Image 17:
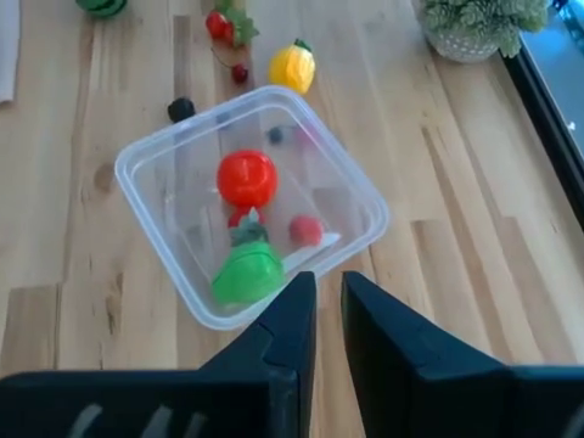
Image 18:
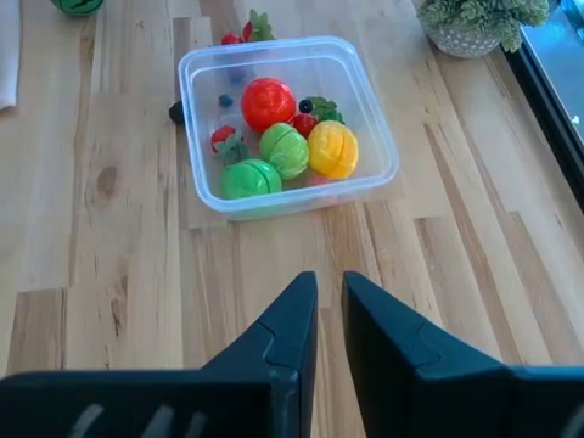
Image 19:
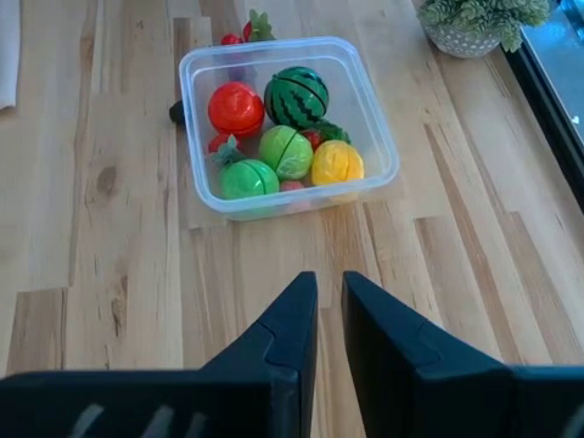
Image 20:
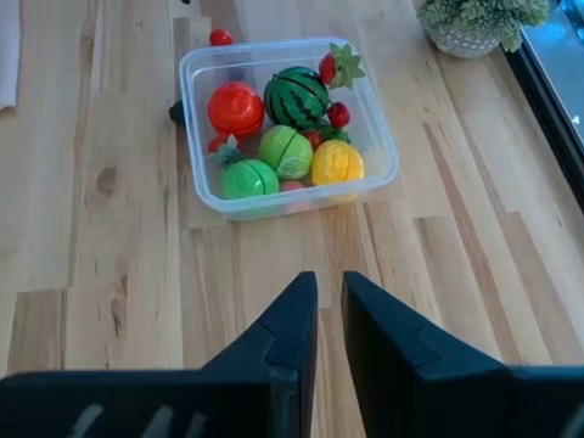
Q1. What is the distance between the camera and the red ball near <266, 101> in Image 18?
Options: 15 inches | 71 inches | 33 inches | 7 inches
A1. 15 inches

